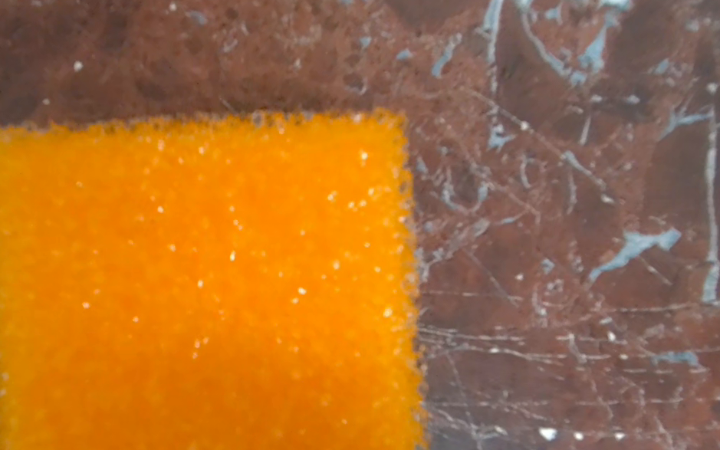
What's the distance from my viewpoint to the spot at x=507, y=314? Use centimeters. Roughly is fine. I'd estimate 12 cm.
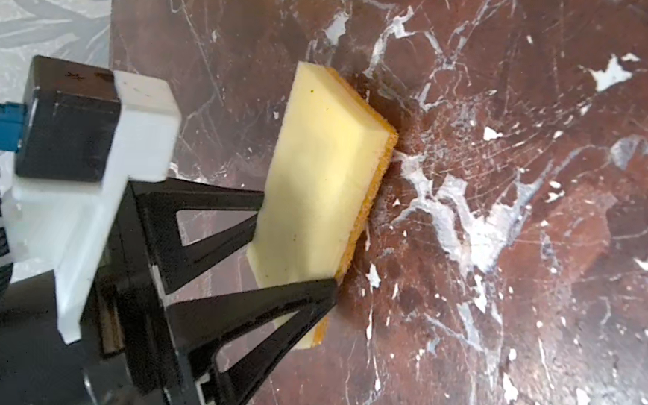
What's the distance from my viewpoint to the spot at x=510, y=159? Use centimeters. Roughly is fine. I'd estimate 18 cm.
